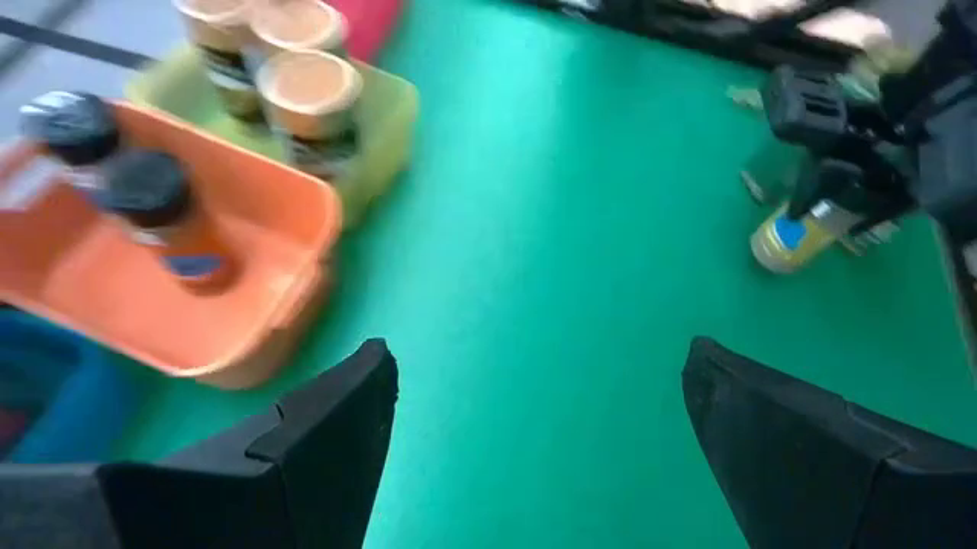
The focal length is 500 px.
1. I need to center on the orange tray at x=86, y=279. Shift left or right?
My answer: left.
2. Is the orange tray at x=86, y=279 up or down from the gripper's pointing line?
Shift down.
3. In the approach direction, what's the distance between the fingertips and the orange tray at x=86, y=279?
0.232 metres or so.
